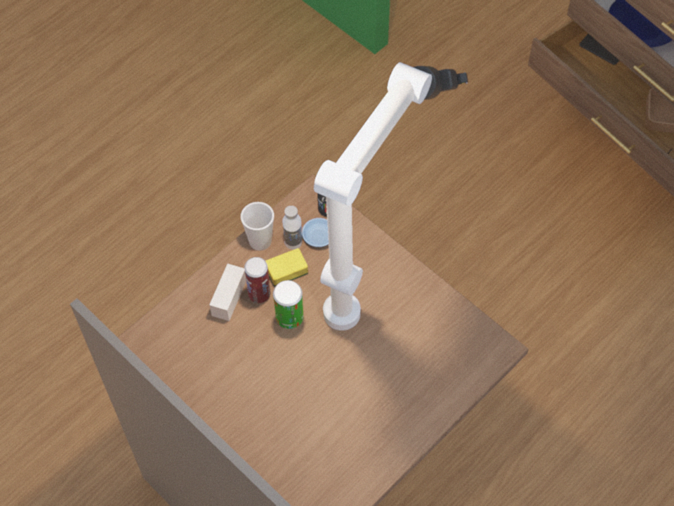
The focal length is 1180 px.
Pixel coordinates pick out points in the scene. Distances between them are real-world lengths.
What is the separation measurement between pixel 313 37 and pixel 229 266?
172.7cm

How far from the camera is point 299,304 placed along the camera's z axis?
2688 millimetres

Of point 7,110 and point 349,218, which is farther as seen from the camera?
point 7,110

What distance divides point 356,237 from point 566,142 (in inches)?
55.85

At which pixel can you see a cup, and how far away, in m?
(258, 225), 2.879 m

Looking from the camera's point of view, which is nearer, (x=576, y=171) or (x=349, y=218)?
(x=349, y=218)

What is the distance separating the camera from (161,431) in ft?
8.899

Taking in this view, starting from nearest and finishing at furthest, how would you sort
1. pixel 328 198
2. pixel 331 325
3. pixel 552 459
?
pixel 328 198
pixel 331 325
pixel 552 459

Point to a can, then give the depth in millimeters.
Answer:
(288, 304), 2665 millimeters

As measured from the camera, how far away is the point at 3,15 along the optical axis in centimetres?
437.0

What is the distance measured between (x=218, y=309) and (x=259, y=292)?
4.05 inches

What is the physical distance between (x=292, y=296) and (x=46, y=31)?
2.120m

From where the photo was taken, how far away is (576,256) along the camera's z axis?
3823mm

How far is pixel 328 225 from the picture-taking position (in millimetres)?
2411

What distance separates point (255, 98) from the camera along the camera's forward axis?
163.91 inches

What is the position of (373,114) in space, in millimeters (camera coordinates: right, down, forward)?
(74, -281, 2406)

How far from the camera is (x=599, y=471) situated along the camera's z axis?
11.311 ft

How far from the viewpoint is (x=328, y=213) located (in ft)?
7.769

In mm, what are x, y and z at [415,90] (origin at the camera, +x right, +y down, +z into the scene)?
(164, -340, 2471)
